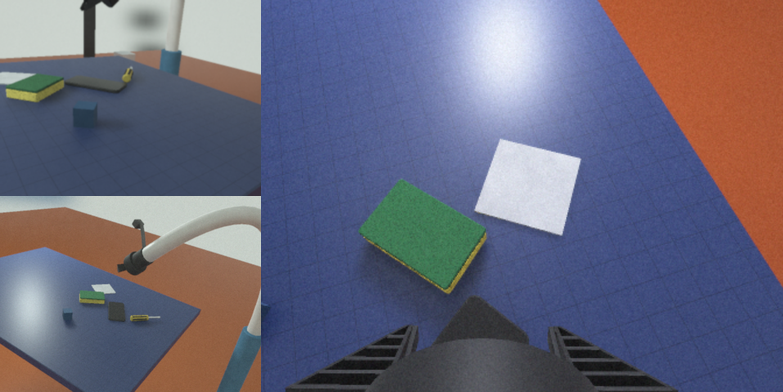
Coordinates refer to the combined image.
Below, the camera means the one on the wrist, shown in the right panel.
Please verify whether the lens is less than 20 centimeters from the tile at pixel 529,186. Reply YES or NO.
NO
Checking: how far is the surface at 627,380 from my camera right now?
roughly 13.8 centimeters
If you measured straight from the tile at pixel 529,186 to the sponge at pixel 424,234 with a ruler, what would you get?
roughly 12.2 centimeters
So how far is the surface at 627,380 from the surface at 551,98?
roughly 36.1 centimeters
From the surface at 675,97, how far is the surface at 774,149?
roughly 40.1 centimeters
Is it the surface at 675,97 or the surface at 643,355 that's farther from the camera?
the surface at 675,97
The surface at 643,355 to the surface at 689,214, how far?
roughly 14.9 centimeters
